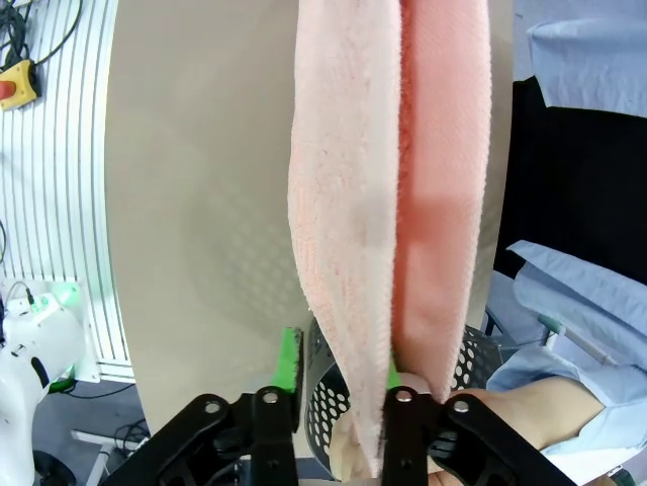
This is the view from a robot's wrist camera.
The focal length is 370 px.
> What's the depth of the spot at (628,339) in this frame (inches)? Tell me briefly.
About 12.0 inches.
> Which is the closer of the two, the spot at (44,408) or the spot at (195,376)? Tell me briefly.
The spot at (195,376) is closer.
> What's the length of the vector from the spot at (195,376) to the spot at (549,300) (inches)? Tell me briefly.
Around 21.2 inches.
